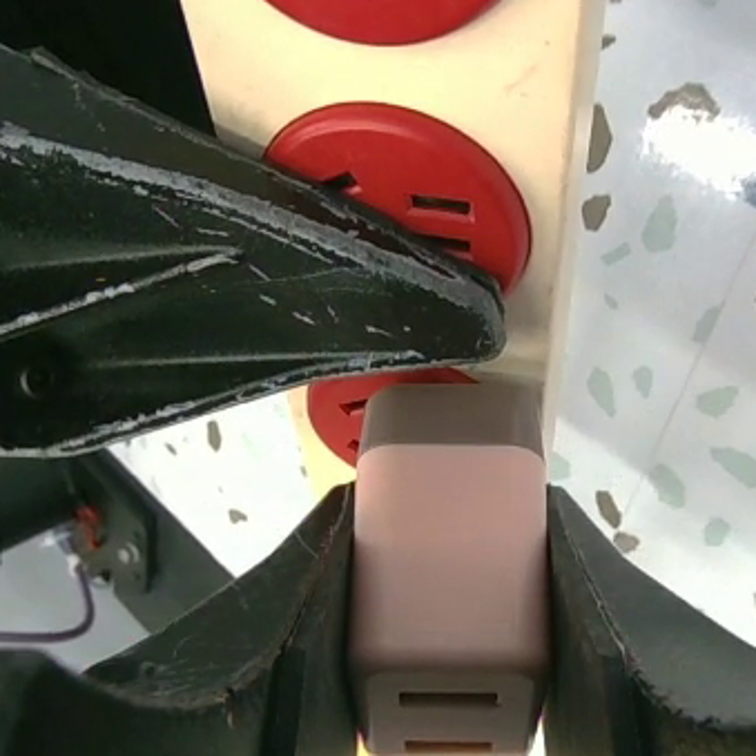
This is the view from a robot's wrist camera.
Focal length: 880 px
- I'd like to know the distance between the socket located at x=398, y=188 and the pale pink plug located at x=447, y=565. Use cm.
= 4.9
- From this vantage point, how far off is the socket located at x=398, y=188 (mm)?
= 106
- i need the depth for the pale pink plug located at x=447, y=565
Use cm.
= 11.6
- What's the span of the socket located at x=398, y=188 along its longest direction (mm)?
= 30
